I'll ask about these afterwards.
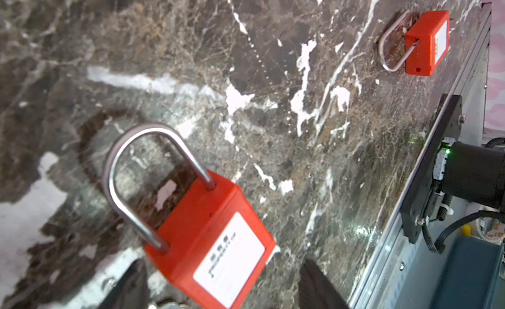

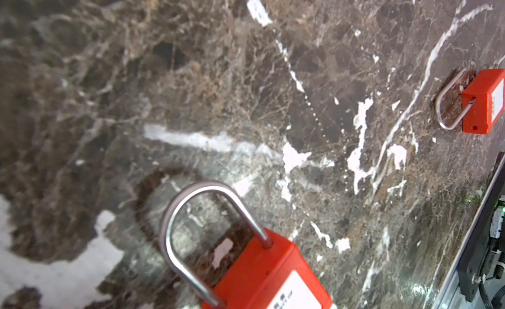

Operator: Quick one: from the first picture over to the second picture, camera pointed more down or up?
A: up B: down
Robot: A
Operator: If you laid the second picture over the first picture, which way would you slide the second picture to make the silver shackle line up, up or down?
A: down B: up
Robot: B
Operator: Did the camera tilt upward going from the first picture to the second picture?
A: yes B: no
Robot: A
